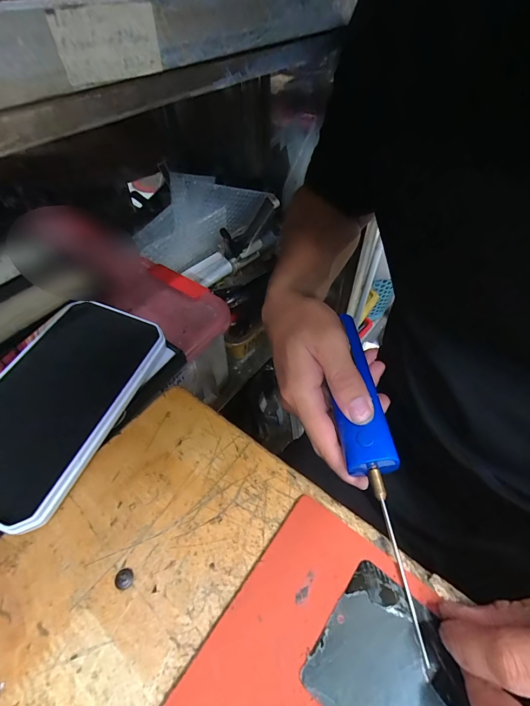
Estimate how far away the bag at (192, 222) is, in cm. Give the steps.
Endpoints: (213, 177), (161, 264)
True size ≈ 16.6 cm
Size in pixels = √((213 − 161)² + (264 − 177)²) = 101 px
Focal length ≈ 330 px
Distance = focal length × true size ÷ size in pixels = 330 × 16.6 ÷ 101 = 54.2 cm
